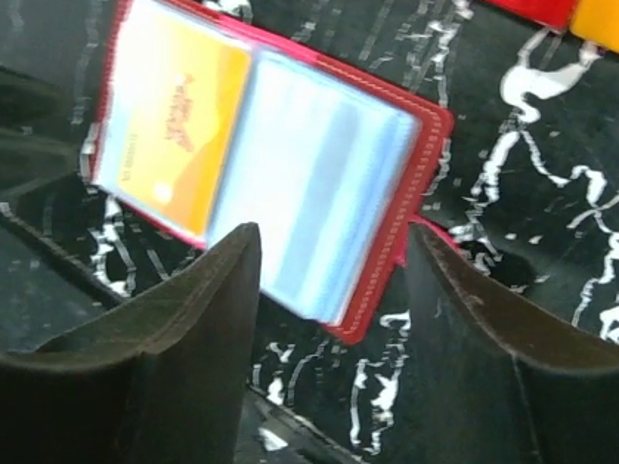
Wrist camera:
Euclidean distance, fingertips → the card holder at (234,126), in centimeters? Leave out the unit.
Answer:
10
